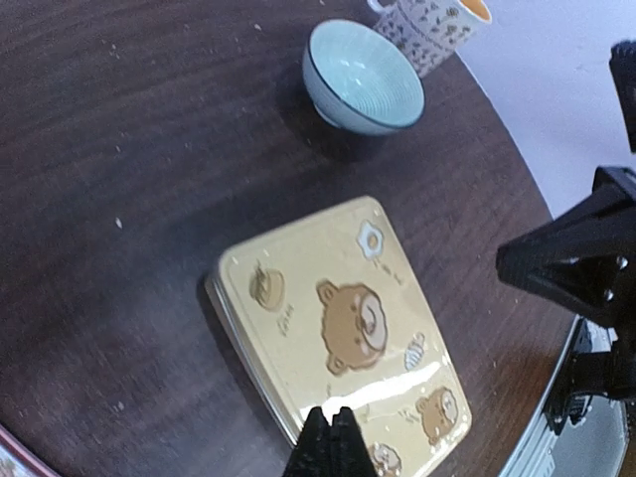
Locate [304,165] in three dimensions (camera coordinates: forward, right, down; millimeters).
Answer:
(259, -17, -65)

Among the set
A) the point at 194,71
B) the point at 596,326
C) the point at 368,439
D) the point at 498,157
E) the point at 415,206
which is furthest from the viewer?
the point at 596,326

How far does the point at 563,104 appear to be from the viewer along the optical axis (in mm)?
411

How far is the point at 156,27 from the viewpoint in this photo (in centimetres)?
22.3

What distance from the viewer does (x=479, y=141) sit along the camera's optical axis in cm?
39.6

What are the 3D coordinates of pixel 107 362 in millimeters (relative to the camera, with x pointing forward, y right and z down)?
(162, -130, 68)

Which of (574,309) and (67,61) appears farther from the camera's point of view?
(67,61)

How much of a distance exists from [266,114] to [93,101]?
0.453ft

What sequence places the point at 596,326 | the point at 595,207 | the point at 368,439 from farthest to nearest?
the point at 596,326 → the point at 368,439 → the point at 595,207

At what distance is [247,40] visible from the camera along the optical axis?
10.36 inches

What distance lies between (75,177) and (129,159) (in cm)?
4.0

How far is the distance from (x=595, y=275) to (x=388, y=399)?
0.138 metres

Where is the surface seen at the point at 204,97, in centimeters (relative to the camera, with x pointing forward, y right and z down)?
(23.1, -9.5, -11.7)

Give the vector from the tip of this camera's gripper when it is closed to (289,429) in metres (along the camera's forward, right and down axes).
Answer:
(0.066, -0.021, 0.043)

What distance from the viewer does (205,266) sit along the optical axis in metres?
0.205

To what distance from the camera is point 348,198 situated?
27.1cm

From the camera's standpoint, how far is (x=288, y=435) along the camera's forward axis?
0.167 meters

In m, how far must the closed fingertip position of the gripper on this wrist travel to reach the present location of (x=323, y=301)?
0.092

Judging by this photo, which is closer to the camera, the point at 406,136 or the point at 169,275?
the point at 169,275

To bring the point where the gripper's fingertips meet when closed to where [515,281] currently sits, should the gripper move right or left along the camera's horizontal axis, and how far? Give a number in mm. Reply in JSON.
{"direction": "right", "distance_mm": 93}

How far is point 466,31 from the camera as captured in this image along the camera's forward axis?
10.76 inches

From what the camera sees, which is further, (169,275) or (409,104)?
(409,104)

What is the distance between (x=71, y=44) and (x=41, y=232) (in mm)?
162

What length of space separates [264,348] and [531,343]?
35.6cm

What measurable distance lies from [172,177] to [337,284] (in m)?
0.131

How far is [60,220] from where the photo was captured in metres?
0.165

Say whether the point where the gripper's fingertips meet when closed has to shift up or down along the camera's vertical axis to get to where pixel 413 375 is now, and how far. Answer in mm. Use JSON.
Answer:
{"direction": "down", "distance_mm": 28}
